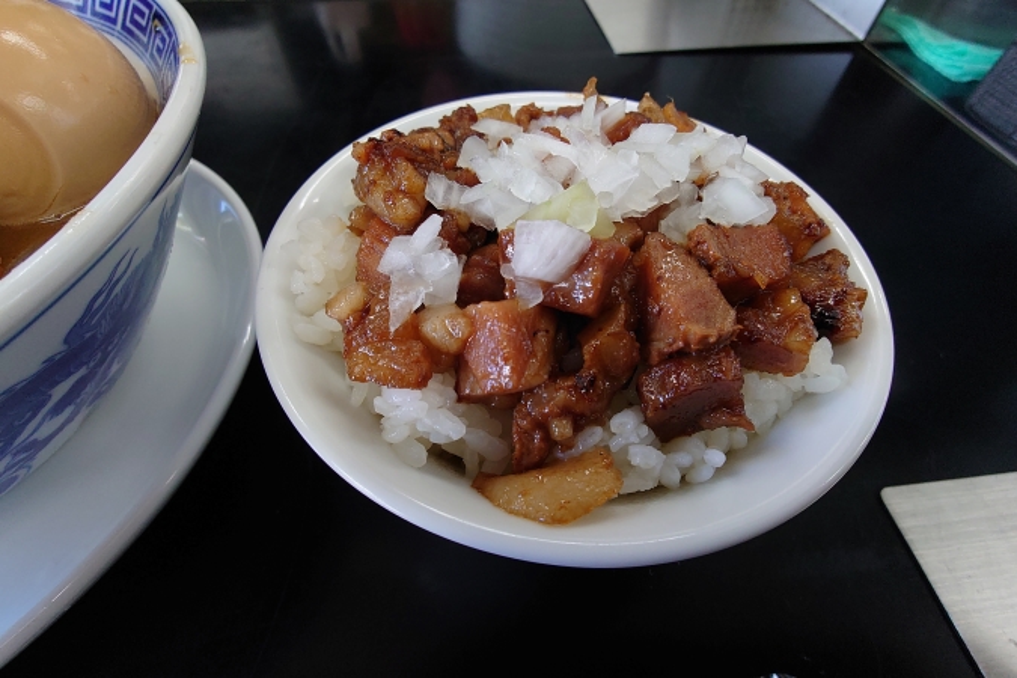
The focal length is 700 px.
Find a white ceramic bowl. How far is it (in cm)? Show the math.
Location: (627, 517)
Endpoints: (265, 363), (853, 458)
Size in the image = sqrt((853 - 265)^2 + (458 - 363)^2) = 596 px
Physical size ≈ 12.3 cm
Depth = focal length * physical size / size in the image = 700 * 12.3 / 596 = 14.4 cm
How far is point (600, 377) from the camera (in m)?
0.155
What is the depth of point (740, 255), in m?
0.159
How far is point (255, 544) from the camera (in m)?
0.163
